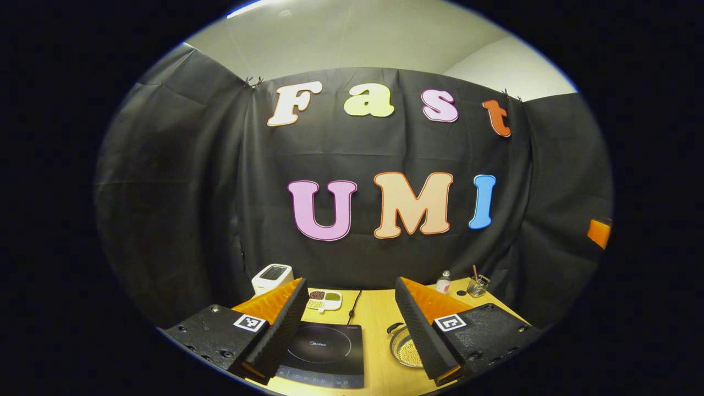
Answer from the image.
* **lens-to-divided dish near x=324, y=300 distance:** 23.2 inches
* **lens-to-table near x=380, y=322 distance:** 18.7 inches
* **lens-to-point at x=288, y=286 distance:** 5.0 inches
* **lens-to-point at x=364, y=272 distance:** 27.8 inches
* **lens-to-point at x=243, y=89 distance:** 26.6 inches
* **lens-to-point at x=495, y=243 distance:** 26.2 inches
* **lens-to-point at x=439, y=115 distance:** 26.1 inches
* **distance camera to the point at x=205, y=197:** 21.8 inches
